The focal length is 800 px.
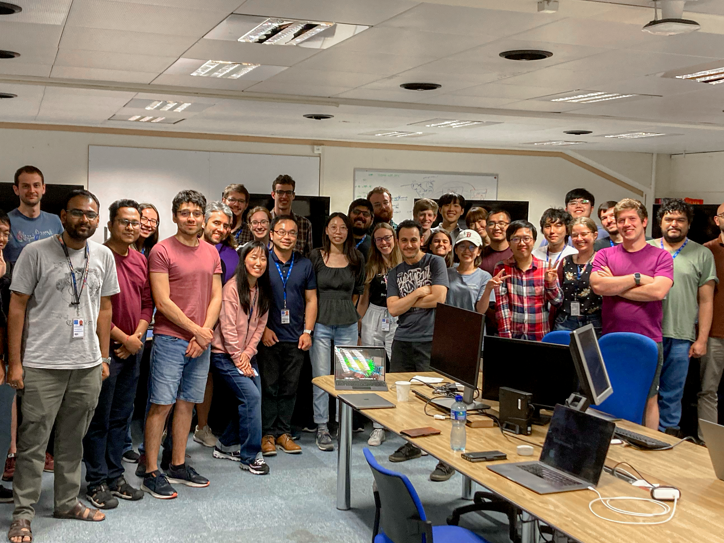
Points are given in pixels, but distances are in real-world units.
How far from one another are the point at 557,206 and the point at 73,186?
7.75m

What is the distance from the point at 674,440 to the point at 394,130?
25.1ft

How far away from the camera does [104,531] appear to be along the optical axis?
405cm

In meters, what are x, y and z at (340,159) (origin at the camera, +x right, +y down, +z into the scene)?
(-0.34, -1.72, 12.26)

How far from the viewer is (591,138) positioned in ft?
36.8

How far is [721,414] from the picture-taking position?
6459mm

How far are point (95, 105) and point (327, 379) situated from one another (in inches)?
202

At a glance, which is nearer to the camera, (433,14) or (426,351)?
(433,14)

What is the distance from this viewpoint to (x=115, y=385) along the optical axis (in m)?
4.57

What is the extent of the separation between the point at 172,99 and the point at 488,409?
5.16 metres

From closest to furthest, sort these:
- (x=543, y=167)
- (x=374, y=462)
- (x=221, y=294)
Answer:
1. (x=374, y=462)
2. (x=221, y=294)
3. (x=543, y=167)

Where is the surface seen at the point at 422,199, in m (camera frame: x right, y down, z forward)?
(0.73, -0.88, 9.75)

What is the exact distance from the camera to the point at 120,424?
462cm

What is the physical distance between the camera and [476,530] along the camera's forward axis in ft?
14.1

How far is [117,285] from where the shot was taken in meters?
4.23

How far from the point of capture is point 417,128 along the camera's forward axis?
10277 millimetres

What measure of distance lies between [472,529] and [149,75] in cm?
446

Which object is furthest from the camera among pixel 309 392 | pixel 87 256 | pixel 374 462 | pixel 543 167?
pixel 543 167

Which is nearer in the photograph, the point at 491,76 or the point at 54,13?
the point at 54,13

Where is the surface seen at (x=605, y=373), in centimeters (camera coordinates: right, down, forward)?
(102, 43, 340)

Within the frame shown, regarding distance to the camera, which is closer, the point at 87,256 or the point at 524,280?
the point at 87,256

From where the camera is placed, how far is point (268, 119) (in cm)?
940

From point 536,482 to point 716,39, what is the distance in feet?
11.0
